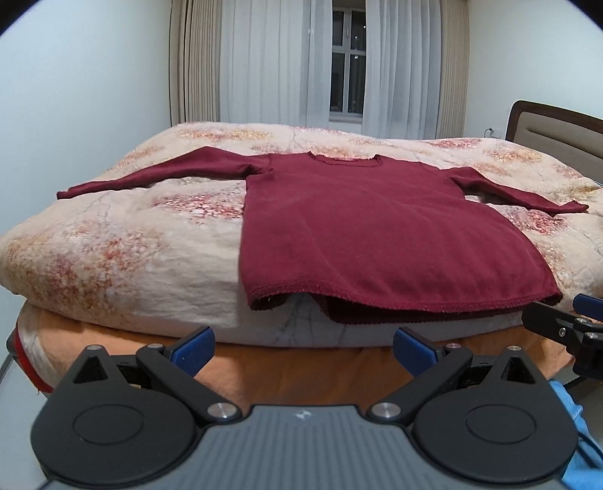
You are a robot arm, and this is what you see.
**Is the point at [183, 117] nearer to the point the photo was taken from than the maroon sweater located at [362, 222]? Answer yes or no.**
no

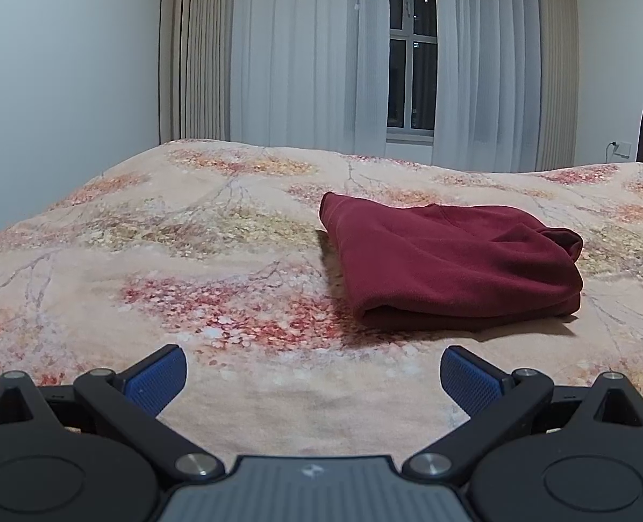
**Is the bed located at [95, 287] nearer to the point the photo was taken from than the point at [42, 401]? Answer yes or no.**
no

